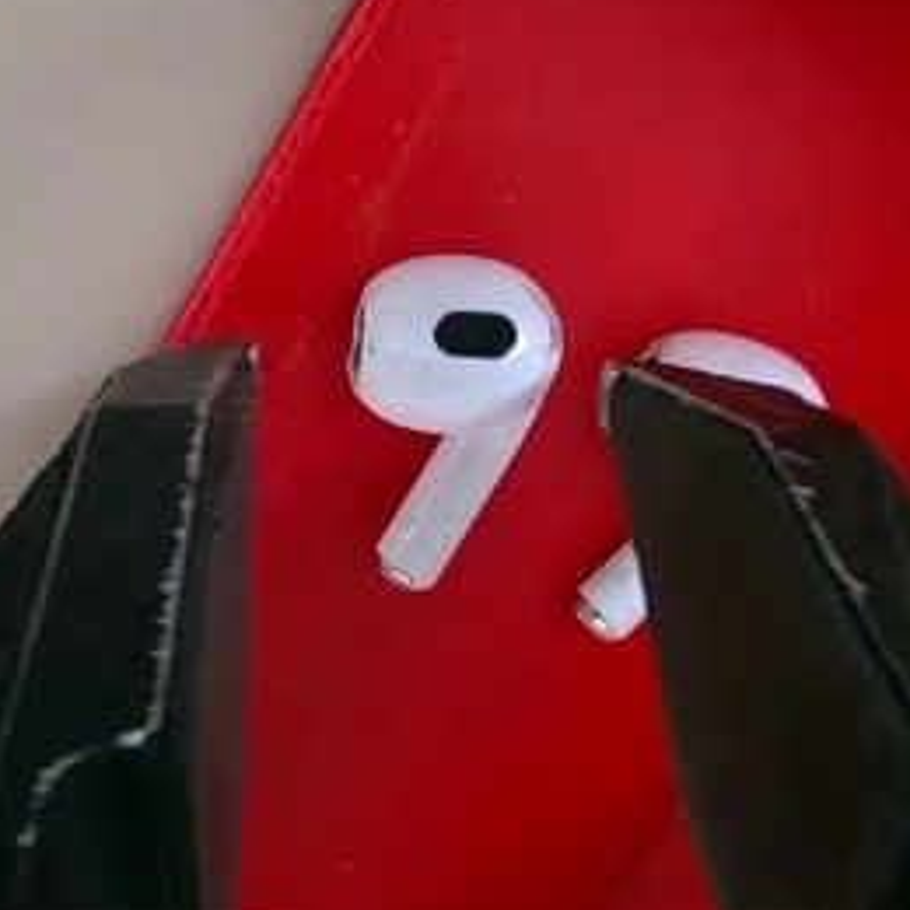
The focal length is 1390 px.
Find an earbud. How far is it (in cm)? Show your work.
Position in the image: (460, 341)
Opposite edges: (350, 373), (513, 455)
Size in pixels = sqrt((513 - 350)**2 + (455 - 373)**2) = 182 px
True size ~ 1.6 cm
Distance = focal length * true size / size in pixels = 1390 * 1.6 / 182 = 12.2 cm
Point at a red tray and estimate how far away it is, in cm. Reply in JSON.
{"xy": [722, 43], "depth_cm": 11.7}
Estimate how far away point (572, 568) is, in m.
0.130
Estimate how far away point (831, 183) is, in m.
0.122
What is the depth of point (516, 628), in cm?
13.0
